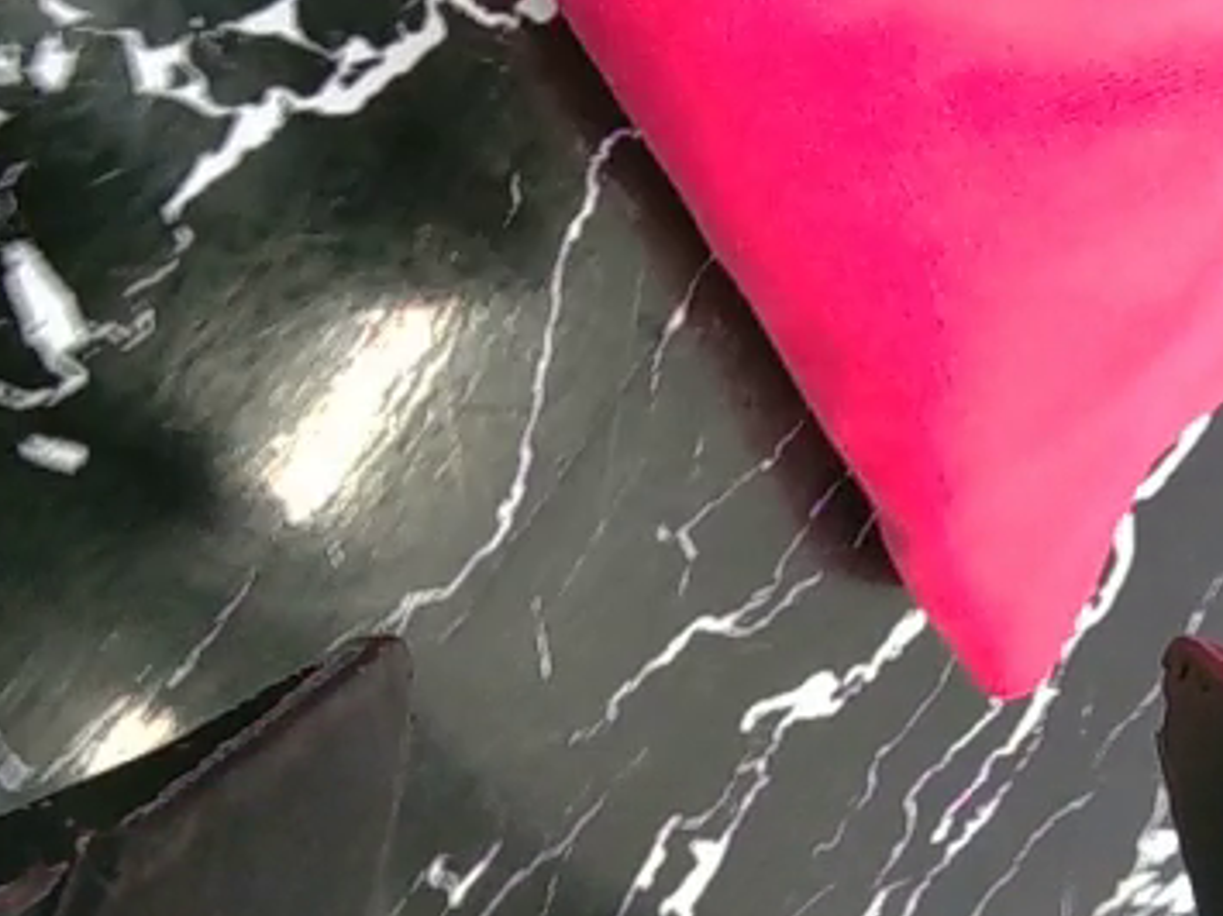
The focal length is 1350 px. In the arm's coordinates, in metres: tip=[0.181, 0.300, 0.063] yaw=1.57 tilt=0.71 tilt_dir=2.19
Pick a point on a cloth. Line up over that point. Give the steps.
Cloth: at (1059, 12)
Spot straight below the gripper: (550, 490)
Gap right in the picture ≈ 0.065 m
Gap up in the picture ≈ 0.062 m
Picture right, in the arm's axes = (cos(yaw), sin(yaw)) = (cos(1.57), sin(1.57)) = (0.001, 1.000)
Picture up, in the arm's axes = (-sin(yaw), cos(yaw)) = (-1.000, 0.001)
Move = gap right × picture right + gap up × picture up = 0.065 × (0.001, 1.000) + 0.062 × (-1.000, 0.001) = (-0.062, 0.065) m
Target = tip + move = (0.181, 0.300) + (-0.062, 0.065) = (0.119, 0.365) m
Distance to move = √((-0.062)² + 0.065²) = 0.090 m
Lined up already (within 0.02 m)? 0.090 ≥ 0.02, so no
